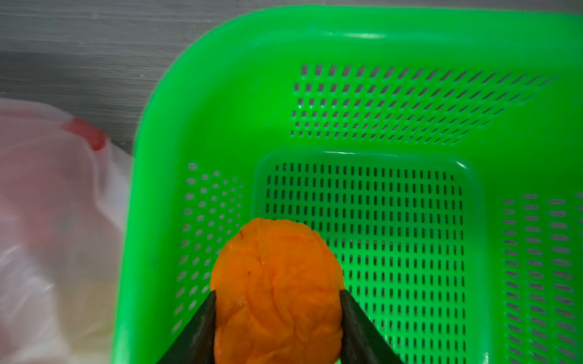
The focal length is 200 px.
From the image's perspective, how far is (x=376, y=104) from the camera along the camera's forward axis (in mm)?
130

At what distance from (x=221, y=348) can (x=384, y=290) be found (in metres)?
0.144

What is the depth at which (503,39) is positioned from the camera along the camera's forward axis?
0.089 meters

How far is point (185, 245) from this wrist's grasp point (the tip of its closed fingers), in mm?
57

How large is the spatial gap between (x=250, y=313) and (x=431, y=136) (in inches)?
6.62

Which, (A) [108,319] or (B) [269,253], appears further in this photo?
(A) [108,319]

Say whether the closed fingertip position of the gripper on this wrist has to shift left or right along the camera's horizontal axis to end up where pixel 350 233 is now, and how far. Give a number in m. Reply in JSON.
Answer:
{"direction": "right", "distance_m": 0.058}

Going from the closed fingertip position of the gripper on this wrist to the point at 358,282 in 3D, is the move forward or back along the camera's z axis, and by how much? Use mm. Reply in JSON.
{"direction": "forward", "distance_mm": 74}

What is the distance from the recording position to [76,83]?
0.195 m

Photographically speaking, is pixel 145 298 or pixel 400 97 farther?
pixel 400 97

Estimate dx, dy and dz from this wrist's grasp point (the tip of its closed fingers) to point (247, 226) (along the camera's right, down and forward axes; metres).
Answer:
(-0.017, -0.031, 0.003)

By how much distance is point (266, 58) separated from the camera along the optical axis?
0.325 feet

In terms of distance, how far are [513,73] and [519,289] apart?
14.3 centimetres

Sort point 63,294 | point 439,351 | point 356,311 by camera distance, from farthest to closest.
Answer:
point 439,351, point 63,294, point 356,311

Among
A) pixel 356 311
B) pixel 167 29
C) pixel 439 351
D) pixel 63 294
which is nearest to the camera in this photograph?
pixel 356 311

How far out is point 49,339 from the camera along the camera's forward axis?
0.335 feet

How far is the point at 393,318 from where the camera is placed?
0.165 metres

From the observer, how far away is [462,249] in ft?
0.556

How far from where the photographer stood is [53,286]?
0.106 m

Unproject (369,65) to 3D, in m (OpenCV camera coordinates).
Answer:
(0.044, -0.056, 0.103)

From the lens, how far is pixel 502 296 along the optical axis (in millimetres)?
156

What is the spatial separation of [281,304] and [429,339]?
0.164 m

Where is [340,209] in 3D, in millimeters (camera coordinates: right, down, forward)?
(50, 21, 175)

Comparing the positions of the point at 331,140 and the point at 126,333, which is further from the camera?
the point at 331,140

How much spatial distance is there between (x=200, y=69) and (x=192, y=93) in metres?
0.011

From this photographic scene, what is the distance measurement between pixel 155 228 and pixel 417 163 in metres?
0.196

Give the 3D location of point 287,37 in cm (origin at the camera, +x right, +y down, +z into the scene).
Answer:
(0.2, -6.2, 9.4)
